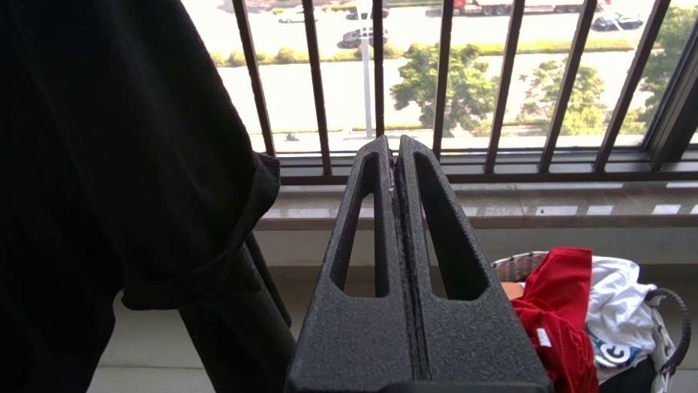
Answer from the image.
Measured from the camera, the red garment located at (555, 318) is 78.1 centimeters away.
The image puts the spot at (263, 20) at a depth of 92.8 centimeters.
The distance between the lens and the spot at (335, 125) is 112.3 centimeters.
In this image, the depth of the spot at (663, 258) is roughly 120.2 centimeters.
Measured from the camera, the spot at (284, 100) is 107.4 centimeters away.
The difference in camera distance, the spot at (659, 102) minus the spot at (637, 295), is 21.2 centimeters.
The distance from the camera to the spot at (561, 267) is 88.7 centimeters.
From the red garment located at (555, 318) to the spot at (659, 102) it is 61.1 centimeters.
